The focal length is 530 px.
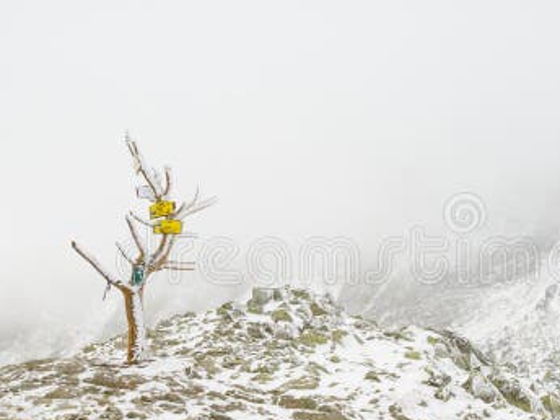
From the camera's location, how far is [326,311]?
22184 mm

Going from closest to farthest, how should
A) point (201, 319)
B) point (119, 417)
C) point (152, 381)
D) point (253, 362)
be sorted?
point (119, 417) < point (152, 381) < point (253, 362) < point (201, 319)

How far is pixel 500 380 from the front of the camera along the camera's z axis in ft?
55.5

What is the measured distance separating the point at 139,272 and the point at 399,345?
31.3 ft

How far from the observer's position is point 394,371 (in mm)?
16229

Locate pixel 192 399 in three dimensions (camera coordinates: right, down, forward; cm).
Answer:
(-212, 497, 1380)

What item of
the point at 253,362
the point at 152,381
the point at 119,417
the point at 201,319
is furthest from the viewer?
the point at 201,319

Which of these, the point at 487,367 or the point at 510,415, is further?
the point at 487,367

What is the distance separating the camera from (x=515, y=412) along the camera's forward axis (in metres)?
13.8

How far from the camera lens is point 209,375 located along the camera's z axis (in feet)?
53.7

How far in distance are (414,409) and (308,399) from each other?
9.82ft

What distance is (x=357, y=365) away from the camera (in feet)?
56.9

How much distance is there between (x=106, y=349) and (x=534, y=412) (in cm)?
1568

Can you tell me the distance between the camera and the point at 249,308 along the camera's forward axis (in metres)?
22.1

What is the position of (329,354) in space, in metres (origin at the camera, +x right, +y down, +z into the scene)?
(1.90, 5.27, 18.54)

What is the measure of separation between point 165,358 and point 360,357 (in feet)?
21.7

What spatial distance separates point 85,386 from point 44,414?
215 centimetres

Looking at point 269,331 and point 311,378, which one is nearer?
point 311,378

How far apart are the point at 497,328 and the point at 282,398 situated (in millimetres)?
66020

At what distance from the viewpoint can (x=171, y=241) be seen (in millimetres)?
17586

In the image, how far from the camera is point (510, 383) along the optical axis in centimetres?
1668

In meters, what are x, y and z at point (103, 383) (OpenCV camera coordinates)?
(-4.44, 4.61, 14.35)

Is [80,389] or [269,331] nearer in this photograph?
[80,389]
